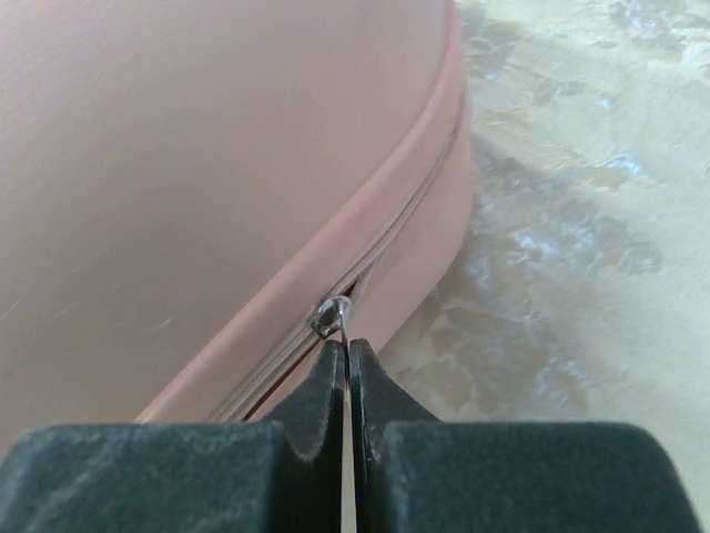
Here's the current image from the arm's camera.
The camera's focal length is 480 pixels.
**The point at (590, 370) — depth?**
approx. 0.222 m

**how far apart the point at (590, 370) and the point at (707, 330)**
approx. 0.053 m

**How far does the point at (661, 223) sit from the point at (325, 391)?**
approx. 0.224 m

